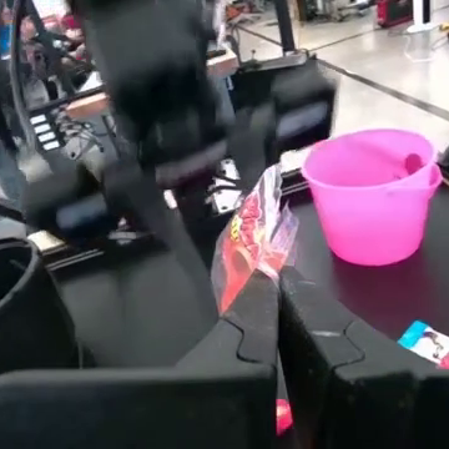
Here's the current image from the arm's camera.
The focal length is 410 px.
1. Quick one: the pink cup at (383, 172) narrower than 300mm?
A: Yes
B: No
A
2. To be centred horizontally in the shot, must the pink cup at (383, 172) move to the right or to the left?
A: right
B: left
B
